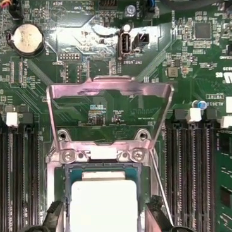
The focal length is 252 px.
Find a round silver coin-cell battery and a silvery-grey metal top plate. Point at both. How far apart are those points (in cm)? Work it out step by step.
Round silver coin-cell battery: pixel (26, 38), depth ≈ 16.8 cm
Silvery-grey metal top plate: pixel (103, 212), depth ≈ 16.4 cm
Offset in the image plane ≈ 12.6 cm
Depth offset = 16.8 − 16.4 = 0.4 cm
Distance = √(offset in the image plane² + depth offset²) = √(12.6² + 0.4²) = 12.6 cm
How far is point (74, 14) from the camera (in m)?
0.176
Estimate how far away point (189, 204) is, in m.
0.171
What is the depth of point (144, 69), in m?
0.176
